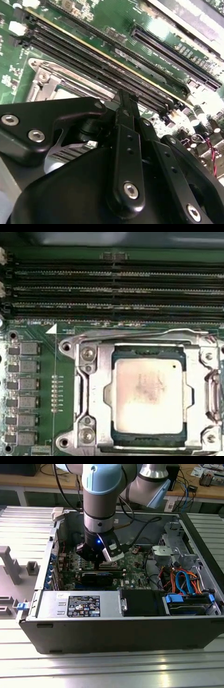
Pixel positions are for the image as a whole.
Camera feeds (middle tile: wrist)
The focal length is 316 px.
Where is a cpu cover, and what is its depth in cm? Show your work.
Pixel: (91, 394)
Opposite edges: (74, 397), (220, 396)
Apparent size = sqrt((220 - 74)^2 + (397 - 396)^2) = 146 px
Physical size: about 8.3 cm
Distance from the camera = focal length * physical size / apparent size = 316 * 8.3 / 146 = 18.0 cm
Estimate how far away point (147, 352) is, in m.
0.185
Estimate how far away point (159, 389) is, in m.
0.176
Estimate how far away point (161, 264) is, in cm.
18.8
